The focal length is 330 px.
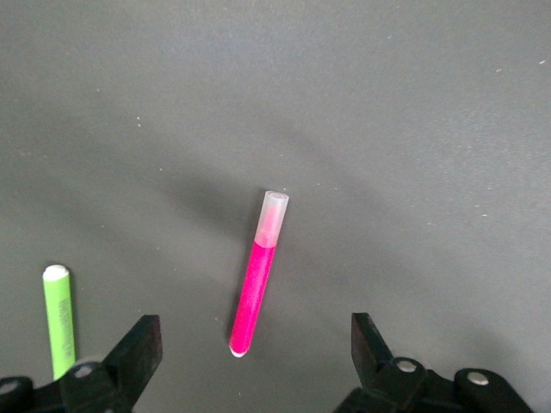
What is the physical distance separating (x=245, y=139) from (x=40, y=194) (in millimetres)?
143

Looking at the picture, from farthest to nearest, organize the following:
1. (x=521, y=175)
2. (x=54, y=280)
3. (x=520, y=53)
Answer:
(x=54, y=280) > (x=521, y=175) > (x=520, y=53)

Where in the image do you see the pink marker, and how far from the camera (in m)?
(256,275), 0.225 m

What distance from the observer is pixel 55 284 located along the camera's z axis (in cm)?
23.0

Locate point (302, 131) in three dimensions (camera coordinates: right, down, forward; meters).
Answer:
(0.015, -0.048, 0.201)

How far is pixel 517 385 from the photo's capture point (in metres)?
0.26

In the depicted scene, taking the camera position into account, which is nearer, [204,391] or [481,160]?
[481,160]

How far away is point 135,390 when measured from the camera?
0.12 m

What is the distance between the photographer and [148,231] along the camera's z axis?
226 mm

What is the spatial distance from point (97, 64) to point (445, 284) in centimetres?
26.4

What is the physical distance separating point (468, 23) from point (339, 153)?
3.81 inches

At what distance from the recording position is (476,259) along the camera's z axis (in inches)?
8.89

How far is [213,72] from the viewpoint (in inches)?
7.53

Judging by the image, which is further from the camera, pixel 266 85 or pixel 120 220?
pixel 120 220

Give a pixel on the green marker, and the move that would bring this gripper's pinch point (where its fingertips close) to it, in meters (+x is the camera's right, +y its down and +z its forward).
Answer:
(59,319), offset (-0.148, 0.017, 0.075)

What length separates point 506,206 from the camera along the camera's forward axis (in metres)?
0.21

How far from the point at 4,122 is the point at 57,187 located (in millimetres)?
47

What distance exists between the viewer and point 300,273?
0.23 metres

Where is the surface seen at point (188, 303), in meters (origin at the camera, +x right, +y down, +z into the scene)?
(-0.066, 0.068, 0.245)
